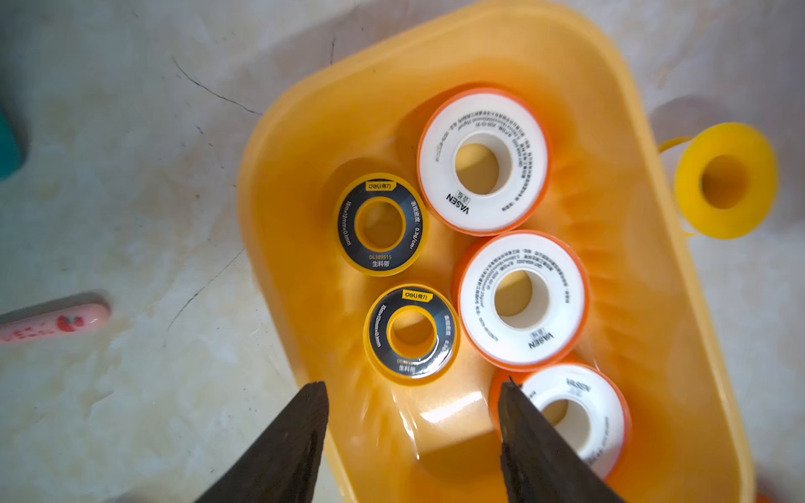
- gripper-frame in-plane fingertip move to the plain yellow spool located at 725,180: right 17.2 cm; up 4.8 cm
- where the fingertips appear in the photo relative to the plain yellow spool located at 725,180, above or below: below
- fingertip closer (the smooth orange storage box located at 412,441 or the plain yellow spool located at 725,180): the smooth orange storage box
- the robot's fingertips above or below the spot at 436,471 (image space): above
